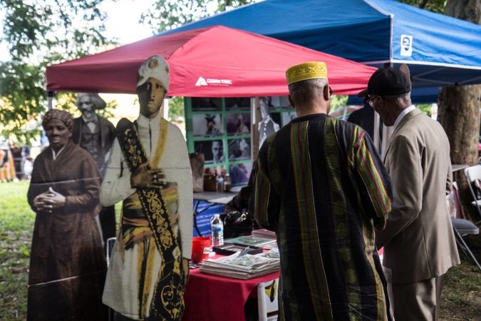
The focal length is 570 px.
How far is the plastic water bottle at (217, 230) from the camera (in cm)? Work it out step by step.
Edge pixels: (216, 213), (217, 246)
Real size ≈ 20.0 cm
Size in the image = √((217 - 216)² + (246 - 213)²) = 33 px
Distance = focal length · real size / size in the image = 570 · 20.0 / 33 = 345.5 cm
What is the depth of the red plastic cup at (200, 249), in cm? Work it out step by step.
Edge pixels: (200, 236), (200, 263)
Real size ≈ 14.7 cm
Size in the image = 263 - 236 = 27 px
Distance = focal length · real size / size in the image = 570 · 14.7 / 27 = 310.3 cm
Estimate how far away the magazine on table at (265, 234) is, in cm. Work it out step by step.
Edge pixels: (252, 232), (275, 235)
Real size ≈ 15.8 cm
Size in the image = √((275 - 252)² + (235 - 232)²) = 23 px
Distance = focal length · real size / size in the image = 570 · 15.8 / 23 = 391.6 cm
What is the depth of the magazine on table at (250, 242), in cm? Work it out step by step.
Edge pixels: (225, 240), (276, 245)
Real size ≈ 31.8 cm
Size in the image = √((276 - 225)² + (245 - 240)²) = 51 px
Distance = focal length · real size / size in the image = 570 · 31.8 / 51 = 355.4 cm
